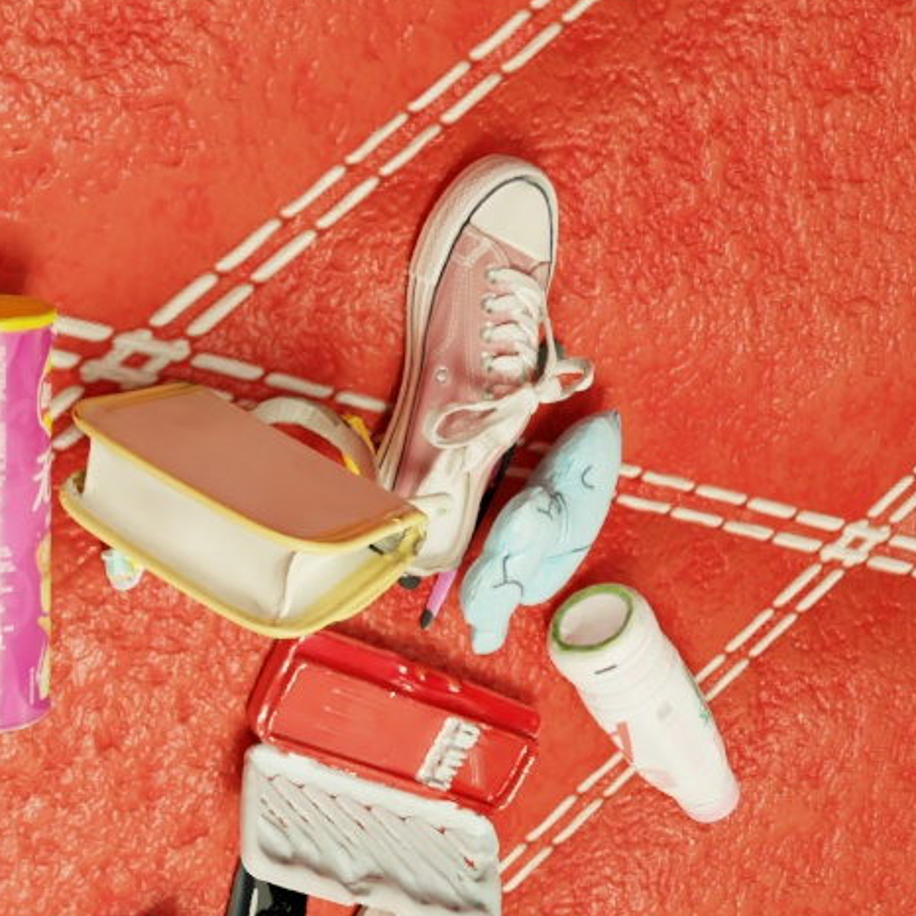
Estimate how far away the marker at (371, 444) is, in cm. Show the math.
Opposite edges: (353, 413), (414, 590)
Physical span across the line of sight ≈ 10.7 cm
Span in the image = √((414 - 353)² + (590 - 413)²) = 187 px
Focal length ≈ 1800 px
Depth = focal length · physical span / span in the image = 1800 · 10.7 / 187 = 103.0 cm
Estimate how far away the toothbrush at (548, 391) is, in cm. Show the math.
Opposite edges: (588, 363), (420, 624)
Physical span across the line of sight ≈ 18.5 cm
Span in the image = √((588 - 420)² + (624 - 363)²) = 310 px
Depth = focal length · physical span / span in the image = 1800 · 18.5 / 310 = 107.4 cm
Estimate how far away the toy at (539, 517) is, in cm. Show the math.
Opposite edges: (620, 423), (470, 635)
Physical span across the line of sight ≈ 15.1 cm
Span in the image = √((620 - 470)² + (635 - 423)²) = 260 px
Depth = focal length · physical span / span in the image = 1800 · 15.1 / 260 = 104.5 cm
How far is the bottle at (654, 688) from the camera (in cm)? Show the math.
Opposite edges: (573, 593), (722, 819)
Physical span across the line of sight ≈ 17.3 cm
Span in the image = √((722 - 573)² + (819 - 593)²) = 271 px
Depth = focal length · physical span / span in the image = 1800 · 17.3 / 271 = 114.9 cm
